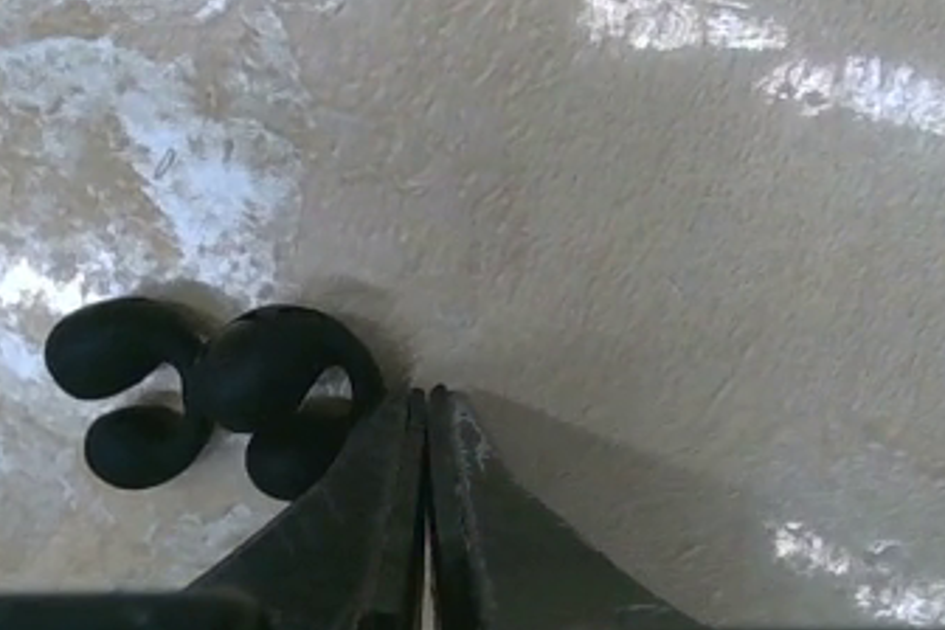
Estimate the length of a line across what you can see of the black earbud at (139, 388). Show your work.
Real size ≈ 2.6 cm
Endpoints: (103, 303), (175, 474)
Size in the image = √((175 − 103)² + (474 − 303)²) = 186 px
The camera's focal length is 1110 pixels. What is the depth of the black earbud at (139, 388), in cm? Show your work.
Distance from the camera = focal length × real size / size in the image = 1110 × 2.6 / 186 = 15.5 cm
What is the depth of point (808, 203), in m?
0.140
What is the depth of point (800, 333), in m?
0.142
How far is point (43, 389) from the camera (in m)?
0.162
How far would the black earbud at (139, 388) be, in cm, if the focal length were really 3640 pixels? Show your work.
Distance from the camera = focal length × real size / size in the image = 3640 × 2.6 / 186 = 50.9 cm
